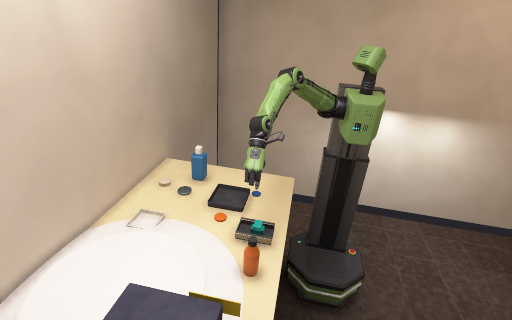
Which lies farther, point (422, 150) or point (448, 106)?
point (422, 150)

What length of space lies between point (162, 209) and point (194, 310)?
69.2 centimetres

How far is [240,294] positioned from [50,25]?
957mm

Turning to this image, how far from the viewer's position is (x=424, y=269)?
87.26 inches

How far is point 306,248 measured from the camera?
6.505ft

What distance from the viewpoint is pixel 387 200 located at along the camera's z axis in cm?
287.6

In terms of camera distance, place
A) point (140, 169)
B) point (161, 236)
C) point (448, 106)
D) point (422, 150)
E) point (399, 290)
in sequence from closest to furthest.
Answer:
point (161, 236) → point (140, 169) → point (399, 290) → point (448, 106) → point (422, 150)

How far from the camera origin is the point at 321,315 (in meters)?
1.810

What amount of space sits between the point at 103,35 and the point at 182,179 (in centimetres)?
71.4

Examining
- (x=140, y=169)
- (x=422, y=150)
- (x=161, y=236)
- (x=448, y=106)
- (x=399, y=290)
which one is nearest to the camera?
(x=161, y=236)

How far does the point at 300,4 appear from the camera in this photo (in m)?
2.286

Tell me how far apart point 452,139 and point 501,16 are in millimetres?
965

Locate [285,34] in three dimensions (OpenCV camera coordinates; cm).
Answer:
(24.8, -105.6, 240.1)

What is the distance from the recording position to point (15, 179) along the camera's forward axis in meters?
0.774

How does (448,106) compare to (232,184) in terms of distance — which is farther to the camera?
(448,106)

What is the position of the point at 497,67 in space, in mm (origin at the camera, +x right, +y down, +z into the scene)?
(1870, -716, 2210)

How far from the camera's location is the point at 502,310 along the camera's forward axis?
6.345ft

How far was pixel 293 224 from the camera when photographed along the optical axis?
8.514 ft

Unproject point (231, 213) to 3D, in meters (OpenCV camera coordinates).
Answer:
(-0.105, 0.230, 1.227)

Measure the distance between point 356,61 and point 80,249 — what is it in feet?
4.355

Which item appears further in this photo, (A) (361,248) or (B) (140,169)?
(A) (361,248)

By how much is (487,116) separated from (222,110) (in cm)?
229.7

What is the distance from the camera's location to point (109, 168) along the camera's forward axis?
3.790ft
